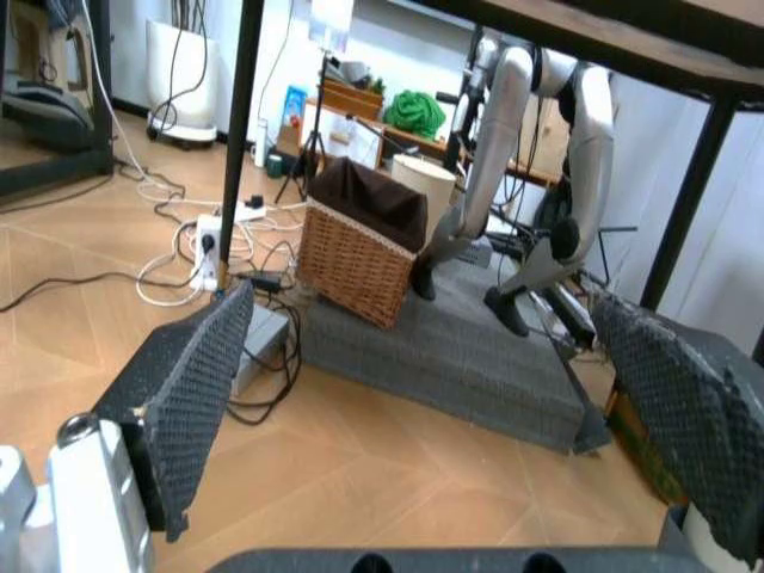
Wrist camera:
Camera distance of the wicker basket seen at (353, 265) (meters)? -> Approximately 1.029 meters
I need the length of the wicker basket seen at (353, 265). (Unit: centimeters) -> Approximately 29.3 centimeters
